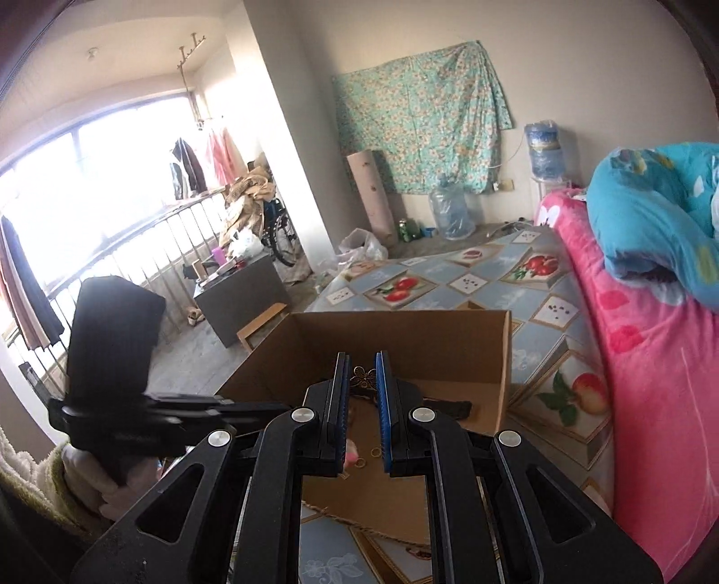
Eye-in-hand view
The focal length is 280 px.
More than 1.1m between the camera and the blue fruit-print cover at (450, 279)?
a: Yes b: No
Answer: b
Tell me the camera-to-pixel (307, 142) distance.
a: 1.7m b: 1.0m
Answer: a
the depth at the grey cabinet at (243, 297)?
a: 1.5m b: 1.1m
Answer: a
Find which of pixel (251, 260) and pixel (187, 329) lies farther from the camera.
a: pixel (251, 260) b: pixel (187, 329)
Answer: b
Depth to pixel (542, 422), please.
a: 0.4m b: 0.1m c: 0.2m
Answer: c
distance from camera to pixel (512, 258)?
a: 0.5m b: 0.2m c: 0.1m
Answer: a
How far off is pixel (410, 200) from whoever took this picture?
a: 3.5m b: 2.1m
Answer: b
